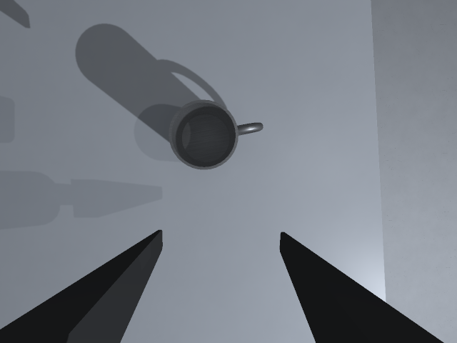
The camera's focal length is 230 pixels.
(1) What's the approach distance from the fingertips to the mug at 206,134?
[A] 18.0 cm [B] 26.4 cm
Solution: A
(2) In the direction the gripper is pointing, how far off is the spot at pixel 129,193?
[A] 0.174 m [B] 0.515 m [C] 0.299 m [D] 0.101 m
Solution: A
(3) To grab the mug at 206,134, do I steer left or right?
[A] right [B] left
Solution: B
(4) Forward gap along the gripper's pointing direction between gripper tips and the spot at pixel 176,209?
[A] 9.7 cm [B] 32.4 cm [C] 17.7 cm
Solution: C
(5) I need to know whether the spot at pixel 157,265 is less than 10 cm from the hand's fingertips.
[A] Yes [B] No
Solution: B
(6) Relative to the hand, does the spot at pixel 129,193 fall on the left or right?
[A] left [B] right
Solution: A
